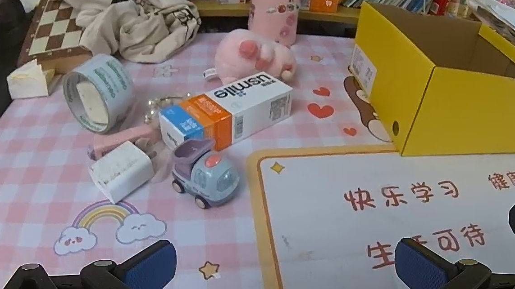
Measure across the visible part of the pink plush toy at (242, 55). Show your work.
Physical span ≈ 10.3 cm
Endpoints: (214, 57), (292, 54)
Apparent span = √((292 - 214)² + (57 - 54)²) = 78 px
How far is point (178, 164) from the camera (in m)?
0.281
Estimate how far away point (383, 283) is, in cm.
25.2
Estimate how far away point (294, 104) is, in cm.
42.7
